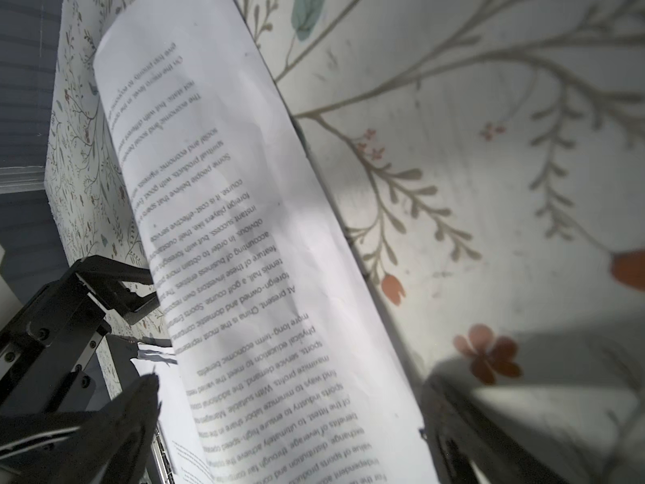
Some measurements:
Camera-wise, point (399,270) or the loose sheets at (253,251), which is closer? Point (399,270), I think.
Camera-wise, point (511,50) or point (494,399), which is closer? Point (511,50), I think.
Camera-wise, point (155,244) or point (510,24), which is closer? Point (510,24), I think.
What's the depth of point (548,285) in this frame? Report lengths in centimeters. Close to 7.4 cm.
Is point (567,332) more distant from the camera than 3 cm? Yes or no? yes
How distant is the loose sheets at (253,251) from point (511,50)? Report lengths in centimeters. ~10.0 cm
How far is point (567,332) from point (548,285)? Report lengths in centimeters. 1.2 cm or so.
